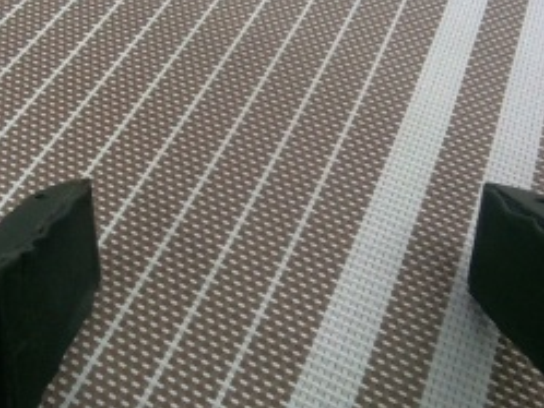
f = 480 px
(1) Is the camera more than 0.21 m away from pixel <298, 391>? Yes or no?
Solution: no
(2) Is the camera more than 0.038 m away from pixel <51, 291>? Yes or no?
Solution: yes
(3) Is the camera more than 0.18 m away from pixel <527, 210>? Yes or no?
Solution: no
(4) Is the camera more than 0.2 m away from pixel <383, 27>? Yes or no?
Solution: no
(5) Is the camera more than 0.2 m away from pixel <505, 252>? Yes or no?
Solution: no
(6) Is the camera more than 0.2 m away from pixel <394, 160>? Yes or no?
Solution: no
